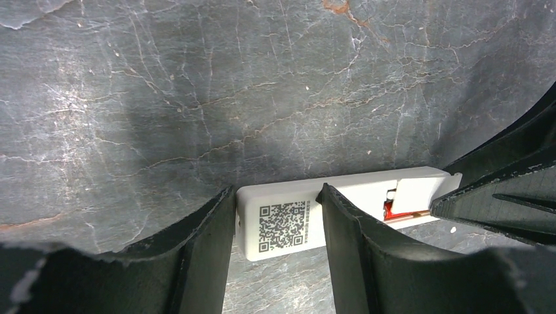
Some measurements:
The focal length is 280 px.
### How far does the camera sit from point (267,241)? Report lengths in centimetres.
14.5 cm

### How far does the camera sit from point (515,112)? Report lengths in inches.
9.5 in

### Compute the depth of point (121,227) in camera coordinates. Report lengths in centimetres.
13.3 cm

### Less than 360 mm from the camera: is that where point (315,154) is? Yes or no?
Yes

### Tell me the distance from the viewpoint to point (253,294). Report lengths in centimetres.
17.7 cm

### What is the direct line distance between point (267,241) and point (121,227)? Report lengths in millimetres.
70 mm

